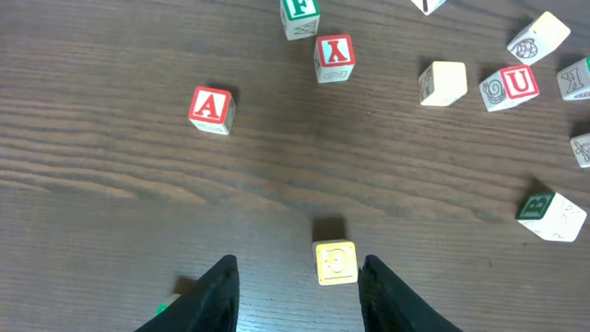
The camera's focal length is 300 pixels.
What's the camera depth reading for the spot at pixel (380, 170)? approx. 10.8 inches
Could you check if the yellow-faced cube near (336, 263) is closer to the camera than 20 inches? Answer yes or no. yes
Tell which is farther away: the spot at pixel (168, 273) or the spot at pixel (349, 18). the spot at pixel (349, 18)
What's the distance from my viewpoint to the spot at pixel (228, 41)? approx. 11.4 inches
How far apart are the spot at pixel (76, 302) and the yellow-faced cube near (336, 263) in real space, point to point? approx. 8.4 inches
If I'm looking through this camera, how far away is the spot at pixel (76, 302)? approx. 9.5 inches
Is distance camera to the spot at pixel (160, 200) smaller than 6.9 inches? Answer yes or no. no
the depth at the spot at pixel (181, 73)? approx. 11.1 inches
